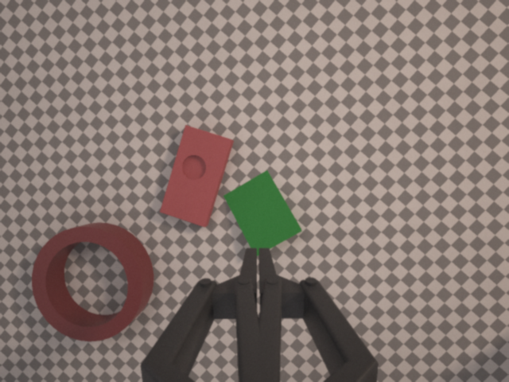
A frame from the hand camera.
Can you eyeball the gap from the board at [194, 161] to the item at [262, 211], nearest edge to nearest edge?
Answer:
approximately 0.2 inches
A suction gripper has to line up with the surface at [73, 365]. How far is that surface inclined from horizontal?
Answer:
approximately 0 deg
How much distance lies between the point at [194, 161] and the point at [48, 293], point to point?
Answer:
approximately 6.9 inches
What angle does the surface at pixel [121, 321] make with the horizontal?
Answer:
approximately 0 deg
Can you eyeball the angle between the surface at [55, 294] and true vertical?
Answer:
approximately 0 deg
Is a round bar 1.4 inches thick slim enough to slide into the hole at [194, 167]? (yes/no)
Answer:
no
